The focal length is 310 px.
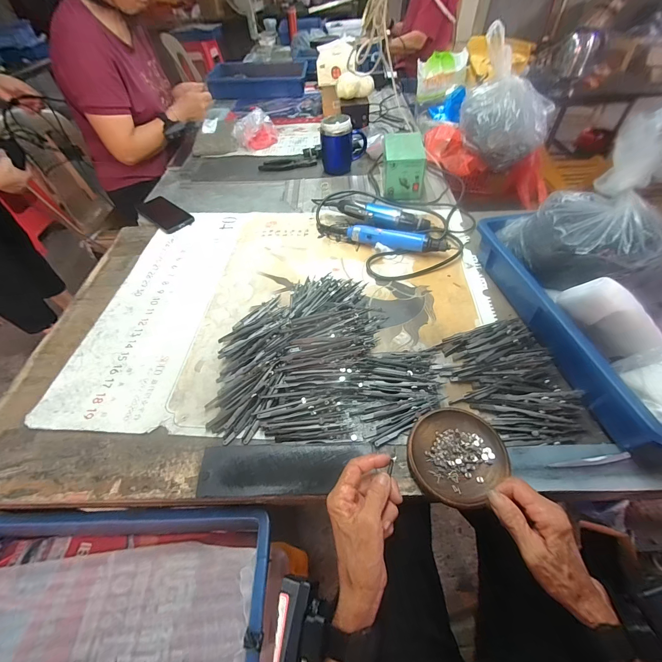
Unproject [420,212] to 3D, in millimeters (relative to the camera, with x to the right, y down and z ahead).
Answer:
(204, -271, 719)

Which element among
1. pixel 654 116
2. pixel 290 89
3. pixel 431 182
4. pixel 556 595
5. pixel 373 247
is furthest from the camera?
pixel 290 89

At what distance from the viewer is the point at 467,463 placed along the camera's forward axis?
38.5cm

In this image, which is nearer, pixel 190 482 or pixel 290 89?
pixel 190 482

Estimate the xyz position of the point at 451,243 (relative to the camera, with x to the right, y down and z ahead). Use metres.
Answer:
(0.254, -0.184, 0.660)

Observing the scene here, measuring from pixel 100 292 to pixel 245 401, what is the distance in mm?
422

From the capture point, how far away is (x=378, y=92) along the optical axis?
1.309 m

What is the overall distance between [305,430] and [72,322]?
49.0 centimetres

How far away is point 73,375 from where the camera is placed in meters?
0.503

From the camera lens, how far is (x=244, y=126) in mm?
1034

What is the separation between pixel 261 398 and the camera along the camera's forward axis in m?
0.445

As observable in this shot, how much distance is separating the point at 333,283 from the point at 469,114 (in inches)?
26.08

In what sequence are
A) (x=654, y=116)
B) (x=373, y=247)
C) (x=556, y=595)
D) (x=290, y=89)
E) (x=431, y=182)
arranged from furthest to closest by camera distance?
(x=290, y=89)
(x=431, y=182)
(x=373, y=247)
(x=654, y=116)
(x=556, y=595)

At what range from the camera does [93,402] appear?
0.471 m

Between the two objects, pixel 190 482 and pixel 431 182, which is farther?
pixel 431 182

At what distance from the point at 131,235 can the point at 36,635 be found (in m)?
0.709

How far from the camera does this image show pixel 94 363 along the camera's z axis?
1.694 ft

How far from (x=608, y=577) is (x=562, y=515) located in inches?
32.66

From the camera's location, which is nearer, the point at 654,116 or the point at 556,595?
the point at 556,595

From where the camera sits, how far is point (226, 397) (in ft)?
1.482

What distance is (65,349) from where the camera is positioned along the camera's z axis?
1.757 feet

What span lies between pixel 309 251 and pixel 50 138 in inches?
41.51

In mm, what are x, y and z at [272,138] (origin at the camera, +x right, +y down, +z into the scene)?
(-190, -623, 1017)
